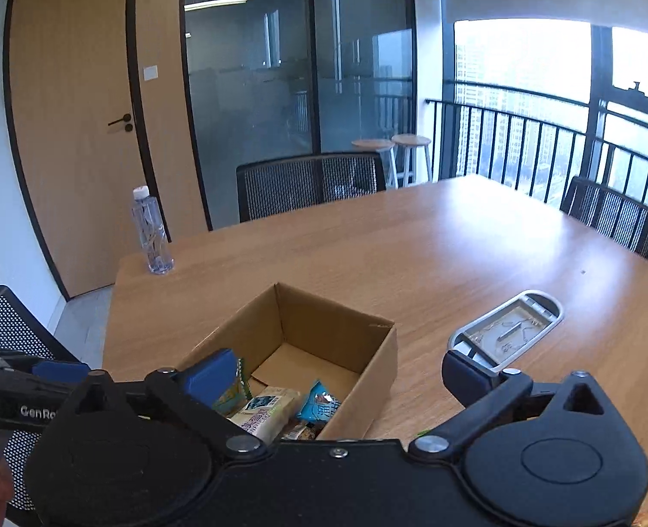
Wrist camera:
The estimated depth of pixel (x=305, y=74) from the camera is 188.0 cm.
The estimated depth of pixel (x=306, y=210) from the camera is 84.3 cm.
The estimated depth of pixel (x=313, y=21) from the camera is 170.1 cm.
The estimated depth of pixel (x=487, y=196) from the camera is 89.6 cm.
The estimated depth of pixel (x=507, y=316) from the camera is 44.7 cm.
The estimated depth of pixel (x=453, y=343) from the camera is 41.2 cm.
